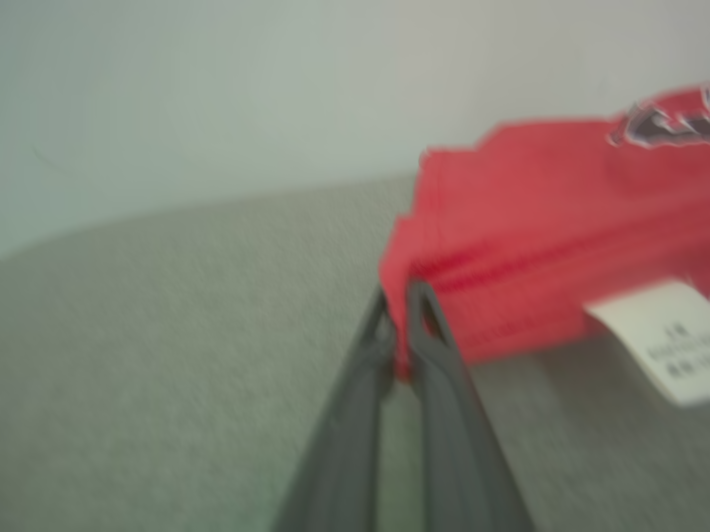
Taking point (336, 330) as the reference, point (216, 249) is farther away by 7.0 cm.
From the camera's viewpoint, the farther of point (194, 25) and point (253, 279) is point (194, 25).
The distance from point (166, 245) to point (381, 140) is 25.6 cm.
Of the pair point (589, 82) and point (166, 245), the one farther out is point (589, 82).
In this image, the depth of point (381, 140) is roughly 39.9 cm.
